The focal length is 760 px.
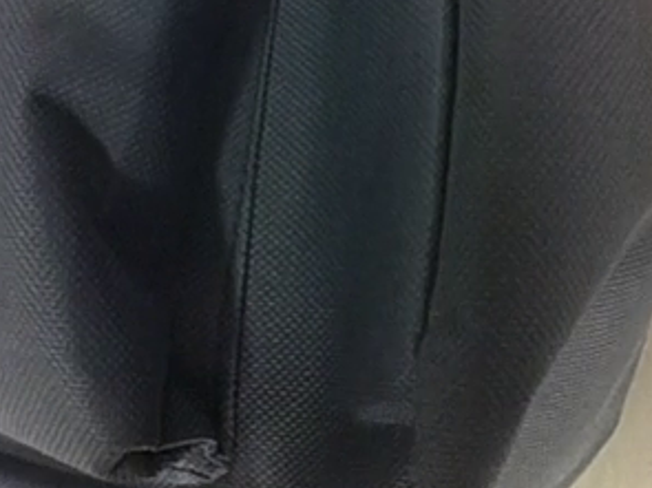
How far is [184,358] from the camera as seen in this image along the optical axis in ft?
0.383

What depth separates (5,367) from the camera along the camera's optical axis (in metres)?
0.120

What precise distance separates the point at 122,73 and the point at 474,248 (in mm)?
62

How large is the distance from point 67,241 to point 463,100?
6.5cm

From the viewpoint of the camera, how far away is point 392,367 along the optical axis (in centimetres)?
10.1

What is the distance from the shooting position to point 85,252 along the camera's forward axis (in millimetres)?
117

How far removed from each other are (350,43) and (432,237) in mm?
29

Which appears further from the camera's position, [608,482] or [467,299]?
[608,482]

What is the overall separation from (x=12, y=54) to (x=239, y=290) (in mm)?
61

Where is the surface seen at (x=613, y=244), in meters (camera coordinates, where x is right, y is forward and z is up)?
(0.038, 0.096, 0.000)

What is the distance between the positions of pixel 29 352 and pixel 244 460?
3.9 centimetres

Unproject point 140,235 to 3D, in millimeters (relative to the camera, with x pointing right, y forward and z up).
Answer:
(-29, 116, 1)

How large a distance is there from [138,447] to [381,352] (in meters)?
0.043

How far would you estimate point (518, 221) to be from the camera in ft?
0.314

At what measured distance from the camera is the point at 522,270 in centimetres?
9.7

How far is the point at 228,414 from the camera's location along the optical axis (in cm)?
11.2

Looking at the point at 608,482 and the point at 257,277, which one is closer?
the point at 257,277

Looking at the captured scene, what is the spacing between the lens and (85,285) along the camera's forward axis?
0.118 meters

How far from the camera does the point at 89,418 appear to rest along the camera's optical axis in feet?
0.377

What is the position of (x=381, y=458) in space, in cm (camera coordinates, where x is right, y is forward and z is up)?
(0.7, 10.0, -2.9)
